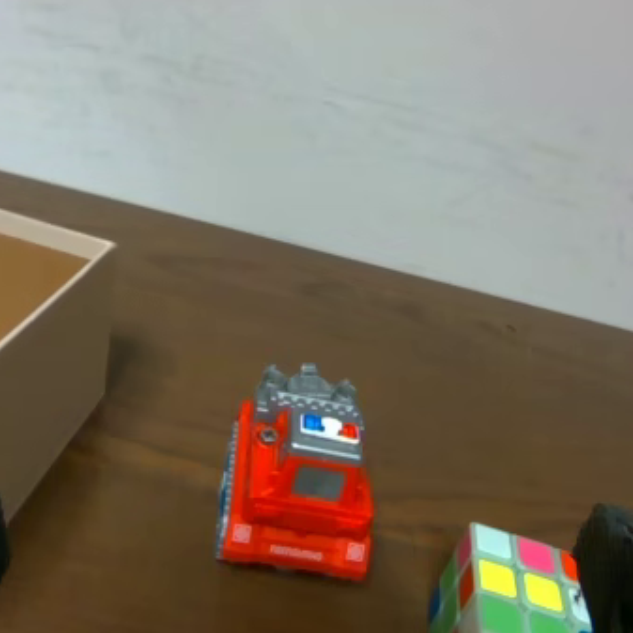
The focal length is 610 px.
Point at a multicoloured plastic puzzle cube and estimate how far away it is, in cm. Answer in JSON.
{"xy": [506, 603], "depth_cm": 22.7}
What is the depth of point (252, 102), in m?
0.550
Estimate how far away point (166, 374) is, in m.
0.396
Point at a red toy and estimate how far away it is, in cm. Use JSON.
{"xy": [297, 509], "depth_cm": 26.6}
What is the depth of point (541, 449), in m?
0.416
